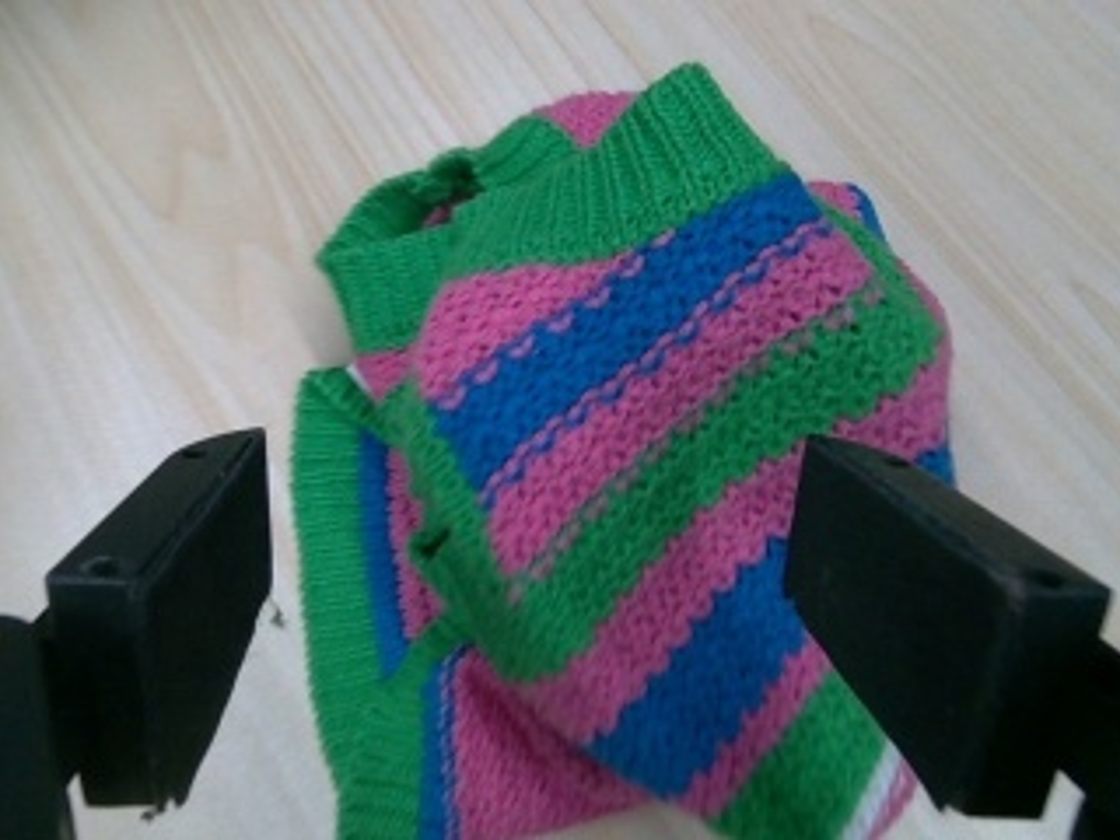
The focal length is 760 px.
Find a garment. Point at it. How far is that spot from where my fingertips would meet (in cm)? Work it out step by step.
Where the fingertips would meet: pixel (514, 464), depth ~ 11.2 cm
Garment: pixel (624, 456), depth ~ 11.9 cm
Forward = object depth - fingertip depth = 11.9 - 11.2 = 0.7 cm
Right of the fingertips ~ 1.8 cm
Down from the fingertips ~ -0.1 cm
Straight-line distance = sqrt(forward**2 + right**2 + down**2) = sqrt(0.7**2 + 1.8**2 + (-0.1)**2) = 1.9 cm
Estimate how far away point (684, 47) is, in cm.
21.5
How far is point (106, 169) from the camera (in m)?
0.219
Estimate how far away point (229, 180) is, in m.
0.215
